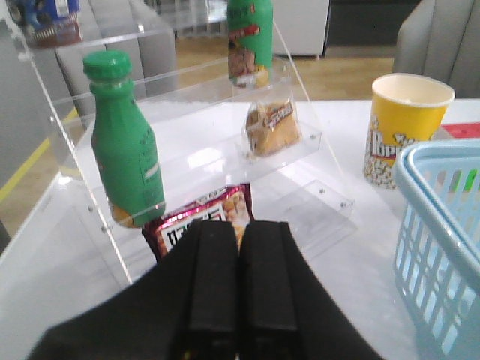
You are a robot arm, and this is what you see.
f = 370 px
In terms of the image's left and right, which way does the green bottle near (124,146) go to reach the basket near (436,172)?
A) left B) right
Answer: B
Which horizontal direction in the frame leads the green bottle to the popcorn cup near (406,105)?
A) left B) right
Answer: B
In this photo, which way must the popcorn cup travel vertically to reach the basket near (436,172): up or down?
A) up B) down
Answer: B
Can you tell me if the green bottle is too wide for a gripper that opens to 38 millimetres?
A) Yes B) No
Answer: A
